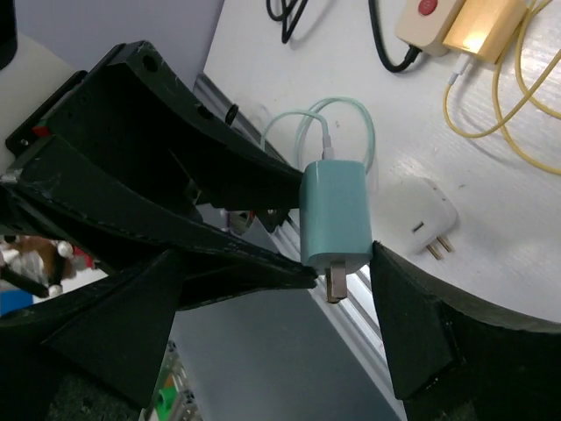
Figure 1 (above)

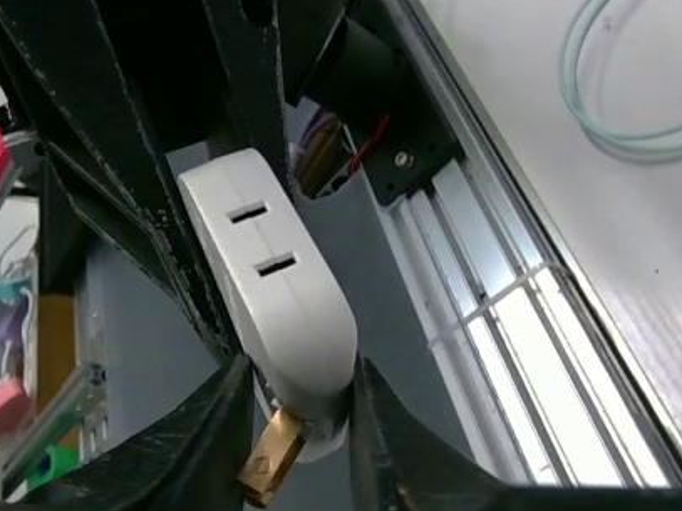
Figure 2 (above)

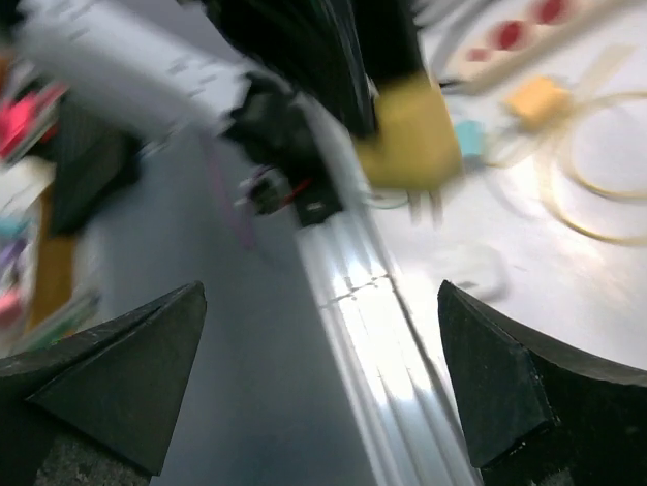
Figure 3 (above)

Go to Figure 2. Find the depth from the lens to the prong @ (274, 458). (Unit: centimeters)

12.2 cm

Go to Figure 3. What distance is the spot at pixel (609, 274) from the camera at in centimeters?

33.9 cm

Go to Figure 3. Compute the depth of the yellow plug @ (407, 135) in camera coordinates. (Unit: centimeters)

14.9 cm

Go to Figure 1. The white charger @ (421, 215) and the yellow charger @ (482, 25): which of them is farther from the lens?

the white charger

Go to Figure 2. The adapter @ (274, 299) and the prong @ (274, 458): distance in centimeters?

3.1 cm

